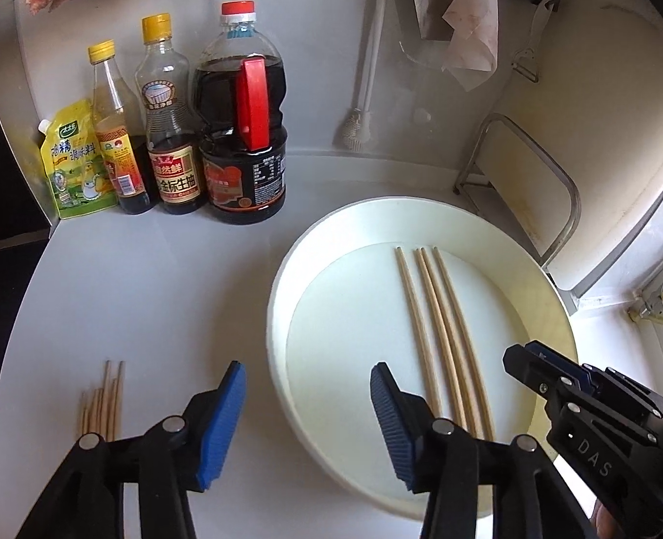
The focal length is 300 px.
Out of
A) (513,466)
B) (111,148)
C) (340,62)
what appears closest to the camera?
(513,466)

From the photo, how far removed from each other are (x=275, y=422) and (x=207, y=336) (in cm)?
10.4

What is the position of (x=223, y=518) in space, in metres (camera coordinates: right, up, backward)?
(-0.082, -0.196, -0.162)

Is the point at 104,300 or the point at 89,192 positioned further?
the point at 89,192

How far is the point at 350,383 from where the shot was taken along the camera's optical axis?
228 mm

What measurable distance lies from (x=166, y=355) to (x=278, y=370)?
0.144 m

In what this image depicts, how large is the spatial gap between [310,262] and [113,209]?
333mm

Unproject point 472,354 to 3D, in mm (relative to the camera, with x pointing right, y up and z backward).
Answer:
(135, -78, -253)

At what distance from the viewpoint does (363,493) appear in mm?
131

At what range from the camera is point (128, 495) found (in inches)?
5.98

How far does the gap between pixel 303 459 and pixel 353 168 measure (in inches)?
15.07

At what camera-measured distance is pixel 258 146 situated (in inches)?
11.03

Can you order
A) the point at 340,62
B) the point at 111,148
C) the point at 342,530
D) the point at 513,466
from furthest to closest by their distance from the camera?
the point at 340,62 → the point at 111,148 → the point at 342,530 → the point at 513,466

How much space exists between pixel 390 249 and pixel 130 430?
1.051ft

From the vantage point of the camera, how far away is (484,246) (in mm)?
311

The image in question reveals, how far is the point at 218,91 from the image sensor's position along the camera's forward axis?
0.766 feet

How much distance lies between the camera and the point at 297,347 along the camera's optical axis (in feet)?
0.793

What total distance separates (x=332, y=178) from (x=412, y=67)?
0.207m

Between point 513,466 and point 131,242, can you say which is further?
point 131,242

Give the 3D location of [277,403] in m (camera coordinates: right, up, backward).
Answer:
(-0.045, -0.114, -0.233)

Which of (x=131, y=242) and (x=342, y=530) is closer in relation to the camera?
(x=342, y=530)

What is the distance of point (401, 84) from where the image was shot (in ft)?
1.100

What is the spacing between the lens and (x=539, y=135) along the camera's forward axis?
10.89 inches
